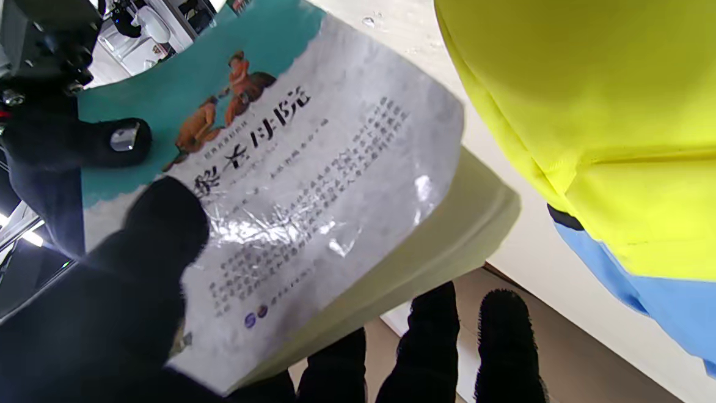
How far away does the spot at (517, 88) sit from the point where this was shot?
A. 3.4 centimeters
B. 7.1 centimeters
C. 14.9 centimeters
C. 14.9 centimeters
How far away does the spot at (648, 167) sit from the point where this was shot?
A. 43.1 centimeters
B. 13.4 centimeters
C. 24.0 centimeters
B. 13.4 centimeters
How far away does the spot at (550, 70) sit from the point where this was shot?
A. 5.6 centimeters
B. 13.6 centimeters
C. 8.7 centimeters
B. 13.6 centimeters
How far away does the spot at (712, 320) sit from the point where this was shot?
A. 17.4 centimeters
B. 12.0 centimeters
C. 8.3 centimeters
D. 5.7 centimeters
A. 17.4 centimeters
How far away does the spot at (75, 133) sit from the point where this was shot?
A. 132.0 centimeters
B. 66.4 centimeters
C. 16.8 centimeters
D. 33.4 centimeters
C. 16.8 centimeters
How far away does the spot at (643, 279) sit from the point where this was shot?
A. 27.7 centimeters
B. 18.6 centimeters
B. 18.6 centimeters
